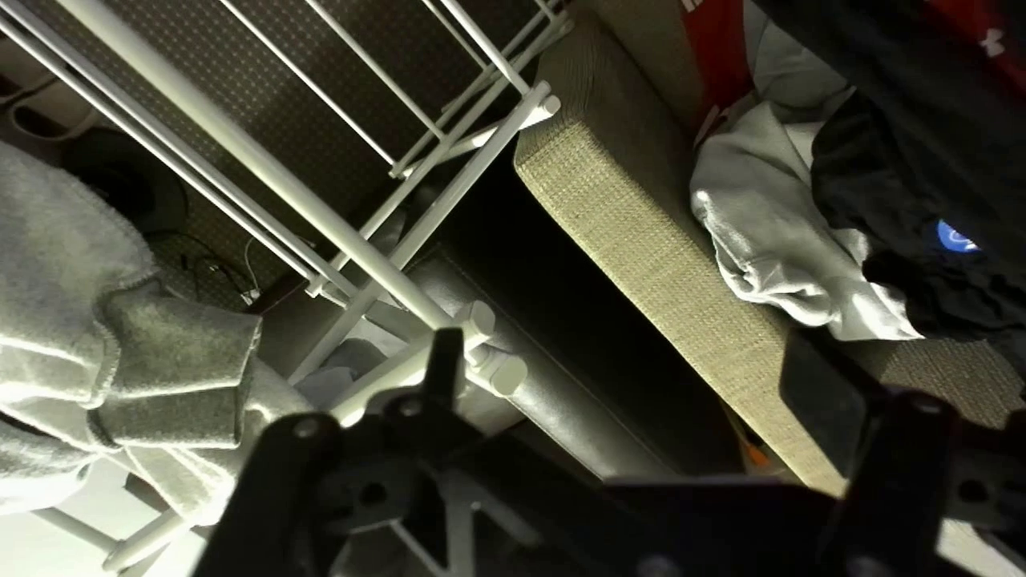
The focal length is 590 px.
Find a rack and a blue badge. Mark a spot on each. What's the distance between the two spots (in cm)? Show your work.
Rack: at (497, 371), depth ≈ 25.3 cm
Blue badge: at (956, 243), depth ≈ 52.4 cm
Offset across the image ≈ 40.7 cm
Depth offset = 52.4 - 25.3 = 27.1 cm
Distance = √(offset across the image² + depth offset²) = √(40.7² + 27.1²) = 48.9 cm
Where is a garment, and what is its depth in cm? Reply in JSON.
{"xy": [789, 261], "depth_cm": 61.6}
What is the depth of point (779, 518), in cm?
8.8
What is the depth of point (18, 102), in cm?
125.1
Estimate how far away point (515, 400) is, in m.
0.79
